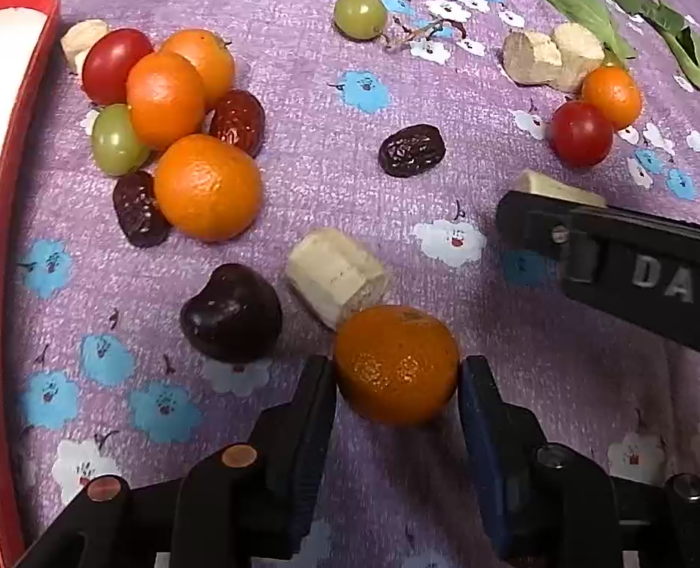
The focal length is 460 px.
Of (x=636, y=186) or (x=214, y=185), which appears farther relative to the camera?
(x=636, y=186)

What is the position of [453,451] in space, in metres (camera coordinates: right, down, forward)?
(0.032, 0.054, 0.137)

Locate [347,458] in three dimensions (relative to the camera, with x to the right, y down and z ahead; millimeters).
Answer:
(-2, 53, 133)

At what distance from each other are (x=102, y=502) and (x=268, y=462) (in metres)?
0.034

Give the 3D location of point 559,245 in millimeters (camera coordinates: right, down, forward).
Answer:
(63, -11, 128)

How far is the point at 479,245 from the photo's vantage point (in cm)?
17.1

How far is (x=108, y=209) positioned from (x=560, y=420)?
7.16 inches

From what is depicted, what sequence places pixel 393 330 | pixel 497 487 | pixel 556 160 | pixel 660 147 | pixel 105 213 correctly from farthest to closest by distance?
pixel 660 147 → pixel 556 160 → pixel 105 213 → pixel 393 330 → pixel 497 487

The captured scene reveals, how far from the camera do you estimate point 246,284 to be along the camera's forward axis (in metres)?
0.128

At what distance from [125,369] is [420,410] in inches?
3.57

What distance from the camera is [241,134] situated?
0.160 m

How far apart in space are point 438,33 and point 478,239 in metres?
0.140

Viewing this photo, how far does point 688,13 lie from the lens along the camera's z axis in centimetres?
37.8

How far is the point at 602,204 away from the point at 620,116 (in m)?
0.085

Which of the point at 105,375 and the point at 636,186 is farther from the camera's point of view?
the point at 636,186

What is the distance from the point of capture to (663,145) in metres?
0.231

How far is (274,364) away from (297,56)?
147 millimetres

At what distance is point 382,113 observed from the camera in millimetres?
196

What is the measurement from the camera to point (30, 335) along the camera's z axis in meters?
0.130

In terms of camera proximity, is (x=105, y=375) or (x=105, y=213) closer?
(x=105, y=375)

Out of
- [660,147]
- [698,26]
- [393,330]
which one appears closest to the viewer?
[393,330]

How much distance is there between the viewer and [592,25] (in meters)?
0.261

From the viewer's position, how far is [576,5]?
0.267m
